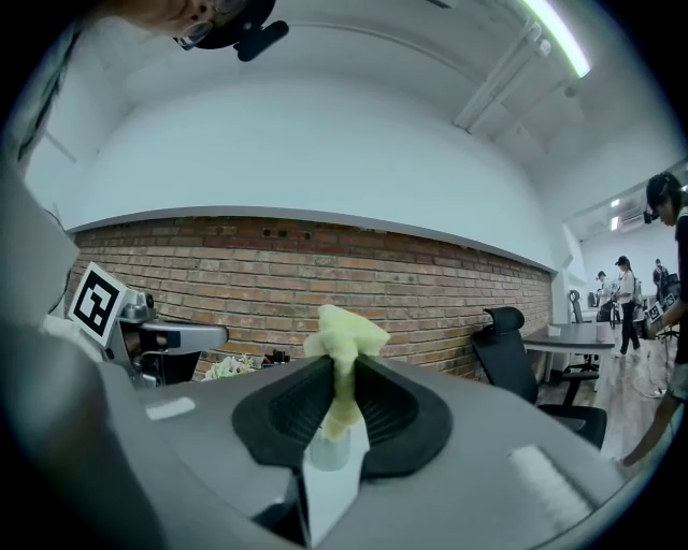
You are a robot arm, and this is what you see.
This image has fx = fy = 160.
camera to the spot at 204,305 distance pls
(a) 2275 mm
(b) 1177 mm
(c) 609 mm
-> (c)
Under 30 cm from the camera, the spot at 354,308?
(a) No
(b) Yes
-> (a)
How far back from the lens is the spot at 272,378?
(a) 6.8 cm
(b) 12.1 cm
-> (a)
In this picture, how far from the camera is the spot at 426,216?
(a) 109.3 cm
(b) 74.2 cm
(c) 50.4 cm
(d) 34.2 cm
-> (b)
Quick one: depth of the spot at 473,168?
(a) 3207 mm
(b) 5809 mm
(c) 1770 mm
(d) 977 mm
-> (d)
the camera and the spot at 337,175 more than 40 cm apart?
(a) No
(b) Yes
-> (b)
